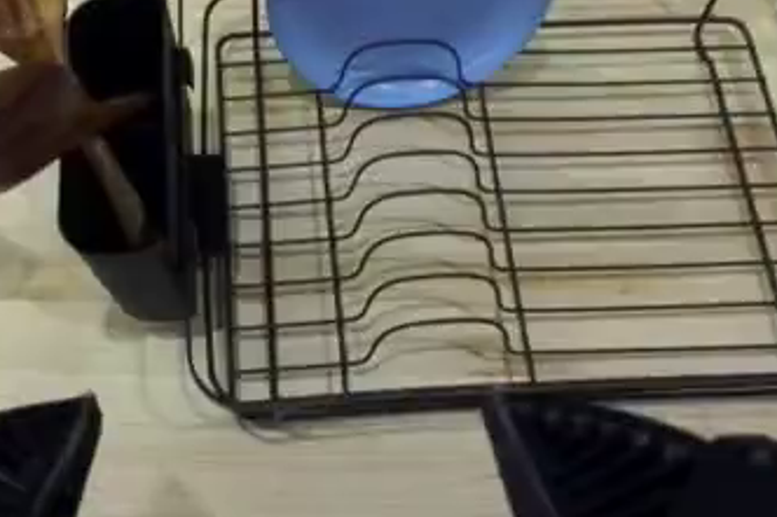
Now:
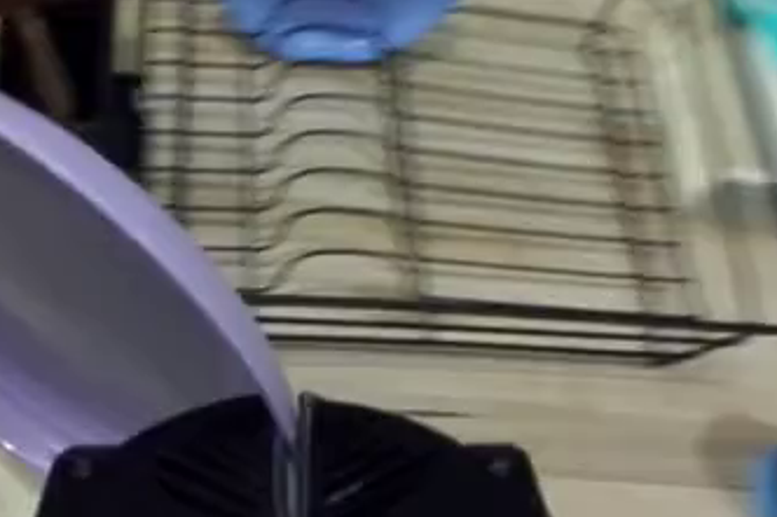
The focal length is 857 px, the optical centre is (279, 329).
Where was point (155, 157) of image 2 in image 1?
[238, 234]
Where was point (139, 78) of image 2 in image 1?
[220, 154]
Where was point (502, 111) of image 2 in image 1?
[602, 132]
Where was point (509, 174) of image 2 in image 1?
[614, 202]
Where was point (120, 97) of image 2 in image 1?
[198, 186]
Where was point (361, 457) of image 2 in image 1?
on the gripper
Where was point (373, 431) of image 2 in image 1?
on the gripper
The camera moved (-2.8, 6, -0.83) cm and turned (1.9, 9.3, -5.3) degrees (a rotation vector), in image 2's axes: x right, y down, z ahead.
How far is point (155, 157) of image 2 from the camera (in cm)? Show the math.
Match in image 1: (238, 234)
Lens distortion: small
With the camera's turn undone = (238, 234) rotated by (-1.9, -9.3, 5.3) degrees = (105, 251)
Disparity in y = 251 - 157 = 94 px
Pixels from centre = 251 - 329 = -78 px
Depth = (focal length * move down - pixels from centre * move ahead) / disparity = (857 * 6 - (-78) * (-0.83)) / 94 = (5142 - 64.74) / 94 = 5077.26 / 94 = 54.0 cm
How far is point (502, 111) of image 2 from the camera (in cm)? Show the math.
Match in image 1: (602, 132)
Lens distortion: small
With the camera's turn undone = (602, 132) rotated by (-1.9, -9.3, 5.3) degrees = (464, 193)
Disparity in y = 193 - 111 = 82 px
Pixels from centre = 193 - 329 = -136 px
Depth = (focal length * move down - pixels from centre * move ahead) / disparity = (857 * 6 - (-136) * (-0.83)) / 82 = (5142 - 112.88) / 82 = 5029.12 / 82 = 61.3 cm
